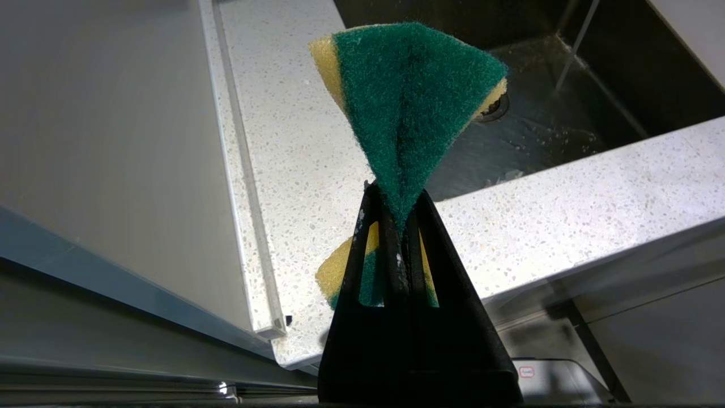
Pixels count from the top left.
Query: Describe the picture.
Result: A black gripper pinches a green and yellow sponge above a speckled white counter, beside a dark sink with running water.
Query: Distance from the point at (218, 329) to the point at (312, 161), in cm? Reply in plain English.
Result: About 21.3 centimetres apart.
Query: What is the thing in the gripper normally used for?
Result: Scrubbing and washing dishes or surfaces
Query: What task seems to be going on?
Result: A gripper is holding a sponge near a sink, apparently to clean something.
